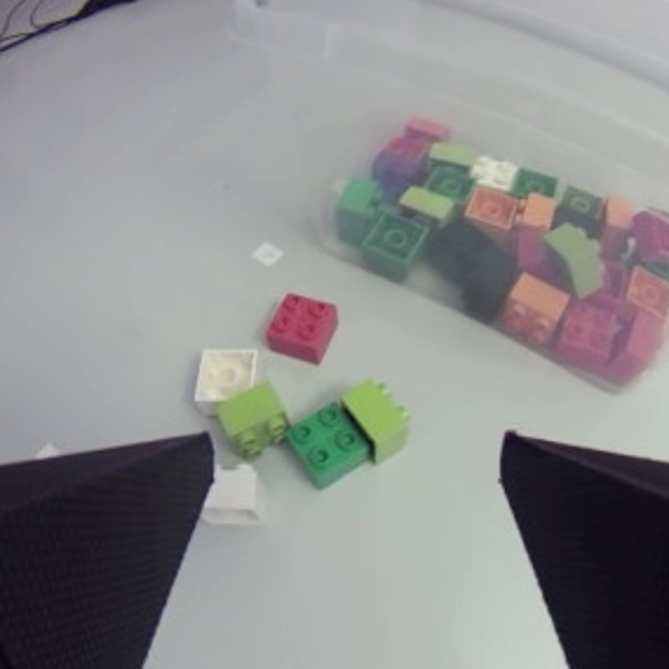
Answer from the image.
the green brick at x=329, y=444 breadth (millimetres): 31
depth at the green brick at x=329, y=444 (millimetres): 259
